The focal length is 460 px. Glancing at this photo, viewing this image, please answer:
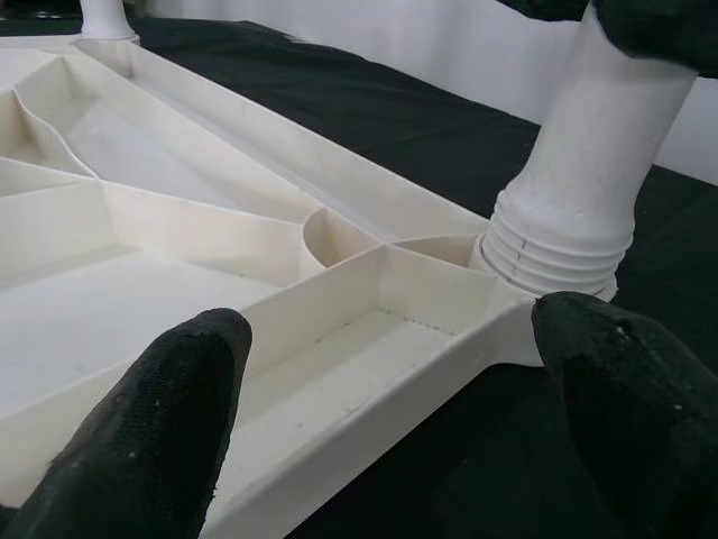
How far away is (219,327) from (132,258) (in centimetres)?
19.4

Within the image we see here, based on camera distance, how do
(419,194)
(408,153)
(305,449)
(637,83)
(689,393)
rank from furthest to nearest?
(408,153), (419,194), (637,83), (305,449), (689,393)

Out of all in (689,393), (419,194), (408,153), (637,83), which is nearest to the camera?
(689,393)

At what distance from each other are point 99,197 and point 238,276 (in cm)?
8.7

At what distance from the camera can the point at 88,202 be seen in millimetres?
246

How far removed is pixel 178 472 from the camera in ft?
0.212

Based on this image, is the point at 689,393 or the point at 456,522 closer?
the point at 689,393

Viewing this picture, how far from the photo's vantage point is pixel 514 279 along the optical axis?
0.729ft

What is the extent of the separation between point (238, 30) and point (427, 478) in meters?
0.872

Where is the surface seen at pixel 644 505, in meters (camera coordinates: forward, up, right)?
(0.065, -0.034, 0.040)

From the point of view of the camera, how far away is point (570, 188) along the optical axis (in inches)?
8.19

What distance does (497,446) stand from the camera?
189 mm

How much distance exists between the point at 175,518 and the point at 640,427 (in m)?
0.067

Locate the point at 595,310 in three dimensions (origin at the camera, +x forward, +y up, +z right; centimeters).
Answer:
(8.4, -0.8, 4.3)

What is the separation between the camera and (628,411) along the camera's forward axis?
69 mm

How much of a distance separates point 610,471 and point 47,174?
0.289m

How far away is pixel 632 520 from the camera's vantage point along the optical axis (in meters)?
0.068

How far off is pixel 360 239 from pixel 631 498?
185 mm

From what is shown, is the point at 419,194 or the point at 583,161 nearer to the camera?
the point at 583,161

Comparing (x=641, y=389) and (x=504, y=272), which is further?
(x=504, y=272)

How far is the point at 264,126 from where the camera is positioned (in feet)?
1.247

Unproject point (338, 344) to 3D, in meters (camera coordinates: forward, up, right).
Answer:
(0.216, -0.035, -0.011)

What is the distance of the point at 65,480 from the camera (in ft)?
0.182
